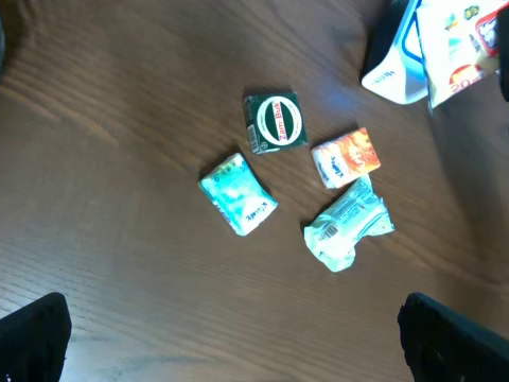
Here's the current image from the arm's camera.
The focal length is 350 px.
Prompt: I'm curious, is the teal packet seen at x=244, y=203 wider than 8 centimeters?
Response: no

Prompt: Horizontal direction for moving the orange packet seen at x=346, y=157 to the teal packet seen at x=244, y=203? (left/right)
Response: left

